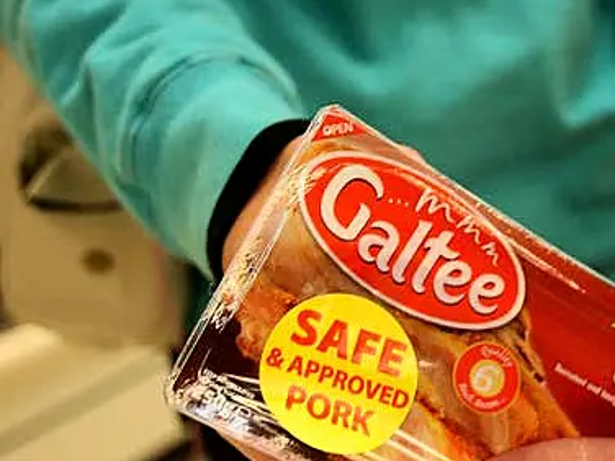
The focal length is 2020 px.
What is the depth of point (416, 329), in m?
0.630
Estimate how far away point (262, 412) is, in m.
0.620
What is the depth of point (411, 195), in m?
0.636
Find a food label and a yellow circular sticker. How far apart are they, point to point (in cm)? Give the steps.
Food label: pixel (411, 241), depth ≈ 63.3 cm
Yellow circular sticker: pixel (339, 373), depth ≈ 62.3 cm
Offset across the image ≈ 4.6 cm
Depth offset = 63.3 - 62.3 = 1.0 cm
Distance = √(offset across the image² + depth offset²) = √(4.6² + 1.0²) = 4.7 cm
